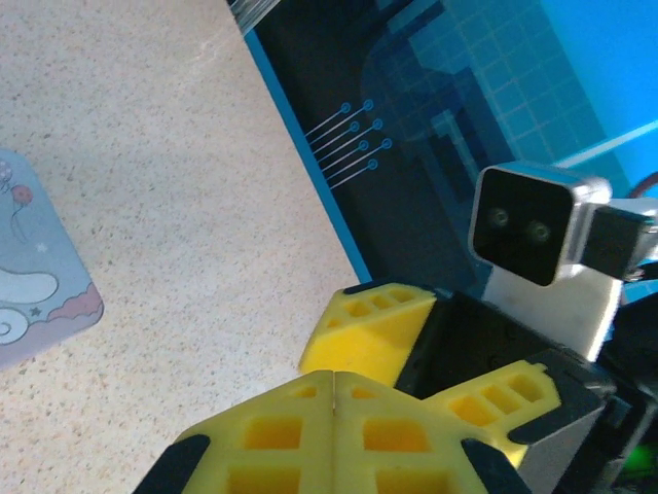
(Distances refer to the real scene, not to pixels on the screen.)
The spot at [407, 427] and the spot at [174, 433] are 0.342 m apart.
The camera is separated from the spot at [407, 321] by 0.165 m.
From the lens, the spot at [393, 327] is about 0.161 m away.
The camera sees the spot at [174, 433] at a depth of 0.348 m.
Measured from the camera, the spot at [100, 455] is 0.299 m away.
